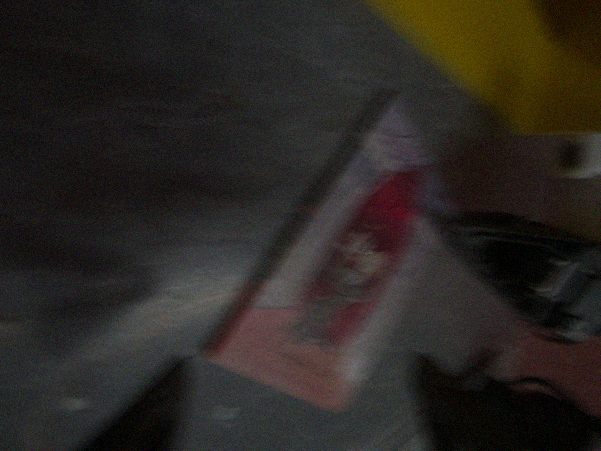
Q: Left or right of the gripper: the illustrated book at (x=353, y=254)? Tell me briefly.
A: My answer: right.
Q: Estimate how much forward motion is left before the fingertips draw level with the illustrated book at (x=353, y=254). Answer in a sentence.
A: The illustrated book at (x=353, y=254) is 9.8 centimetres ahead.
